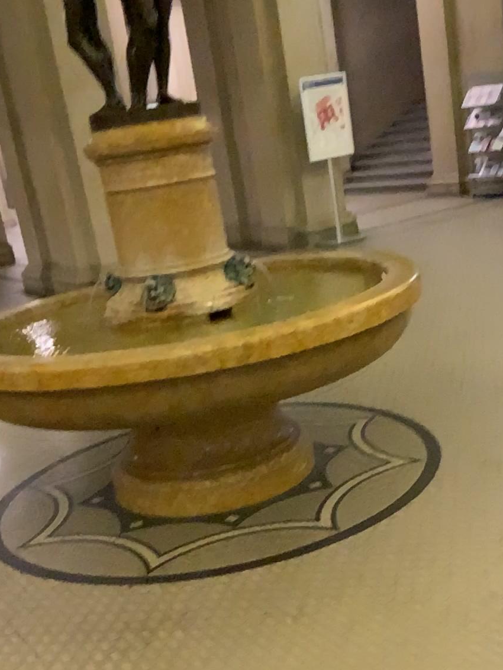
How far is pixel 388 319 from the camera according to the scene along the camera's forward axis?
3.44 metres

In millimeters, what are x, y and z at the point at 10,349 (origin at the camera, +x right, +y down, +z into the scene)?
(-874, 57, 3463)

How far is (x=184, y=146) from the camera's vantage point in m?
3.65

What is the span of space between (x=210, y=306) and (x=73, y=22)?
118cm

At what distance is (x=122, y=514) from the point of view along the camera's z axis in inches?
148

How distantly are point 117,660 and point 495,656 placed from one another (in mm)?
1088

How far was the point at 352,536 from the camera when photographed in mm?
3269

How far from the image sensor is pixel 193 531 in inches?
138

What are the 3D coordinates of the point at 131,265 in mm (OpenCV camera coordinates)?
(-474, -270, 3766)

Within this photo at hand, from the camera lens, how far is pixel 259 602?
2.92 m

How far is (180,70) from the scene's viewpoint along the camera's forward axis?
3.70m

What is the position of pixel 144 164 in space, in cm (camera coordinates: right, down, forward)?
(-41, -65, 365)

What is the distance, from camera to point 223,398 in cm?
316

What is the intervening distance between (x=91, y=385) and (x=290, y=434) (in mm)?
1402

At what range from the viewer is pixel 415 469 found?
12.4ft
